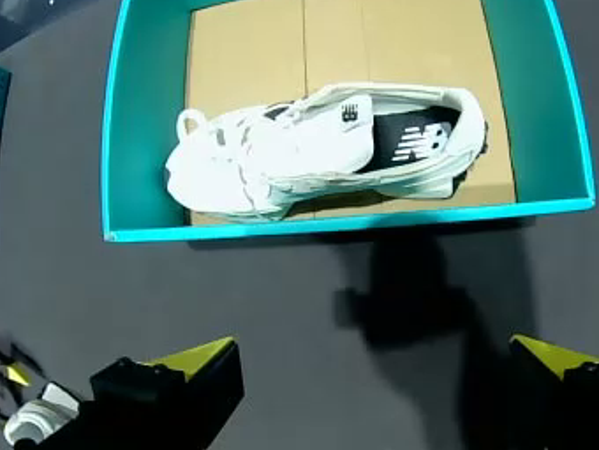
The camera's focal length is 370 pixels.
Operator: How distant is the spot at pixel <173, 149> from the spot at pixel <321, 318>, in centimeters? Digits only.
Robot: 23.4
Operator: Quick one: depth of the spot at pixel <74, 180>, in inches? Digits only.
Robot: 17.3
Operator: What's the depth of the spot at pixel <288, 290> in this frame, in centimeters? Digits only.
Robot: 38.1
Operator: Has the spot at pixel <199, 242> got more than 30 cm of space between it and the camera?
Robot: yes
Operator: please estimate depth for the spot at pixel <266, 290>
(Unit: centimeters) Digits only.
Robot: 38.5
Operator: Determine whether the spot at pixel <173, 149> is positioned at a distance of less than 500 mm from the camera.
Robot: yes
